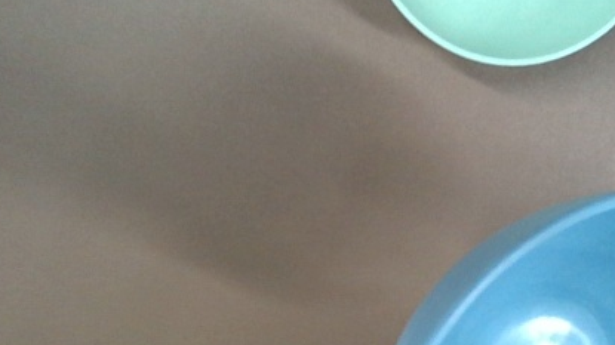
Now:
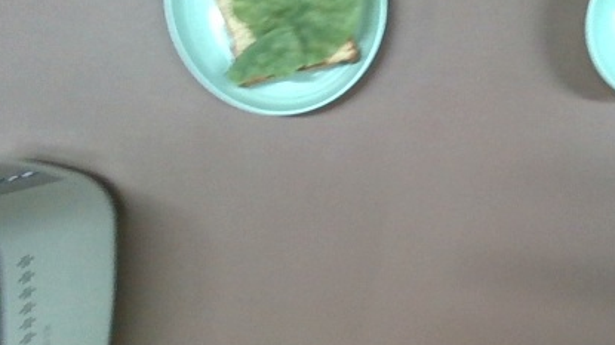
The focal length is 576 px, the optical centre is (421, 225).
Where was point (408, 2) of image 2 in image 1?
out of view
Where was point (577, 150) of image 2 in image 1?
[315, 100]
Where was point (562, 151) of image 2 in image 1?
[288, 94]
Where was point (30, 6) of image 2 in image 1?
out of view
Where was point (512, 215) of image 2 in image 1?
[172, 180]
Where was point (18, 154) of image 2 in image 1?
out of view
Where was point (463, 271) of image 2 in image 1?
[61, 254]
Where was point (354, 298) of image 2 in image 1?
out of view
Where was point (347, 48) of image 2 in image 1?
out of view
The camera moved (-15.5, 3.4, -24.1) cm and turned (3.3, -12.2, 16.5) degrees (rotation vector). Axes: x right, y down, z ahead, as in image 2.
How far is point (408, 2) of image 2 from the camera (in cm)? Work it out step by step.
Same point in image 1: out of view, so can't triangulate
Depth by eye ≈ 53.1 cm
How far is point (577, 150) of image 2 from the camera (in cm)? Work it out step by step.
Same point in image 1: (315, 100)
Lens distortion: small
With the camera's turn undone = (315, 100) rotated by (-3.3, 12.2, -16.5) degrees = (412, 153)
Disparity in x = 412 - 577 = -165 px
Pixels from centre = 412 - 421 = -9 px
Depth = (focal length * move right - pixels from centre * move ahead) / disparity = (576 * (-15.5) - (-9) * (-24.1)) / (-165) = (-8928 - 216.9) / (-165) = -9144.9 / (-165) = 55.4 cm
